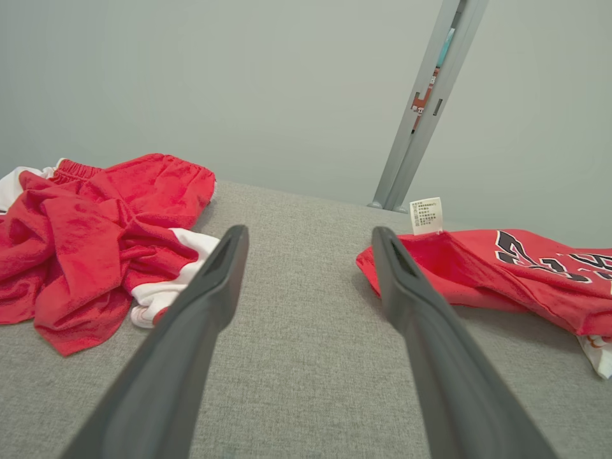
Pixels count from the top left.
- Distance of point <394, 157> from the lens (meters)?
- 0.703 m
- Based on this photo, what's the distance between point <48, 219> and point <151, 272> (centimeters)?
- 8.0 cm
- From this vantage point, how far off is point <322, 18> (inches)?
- 22.0 in
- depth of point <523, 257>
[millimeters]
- 320 mm
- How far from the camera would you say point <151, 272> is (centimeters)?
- 22.7 cm
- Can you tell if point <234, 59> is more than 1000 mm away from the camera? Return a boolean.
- false
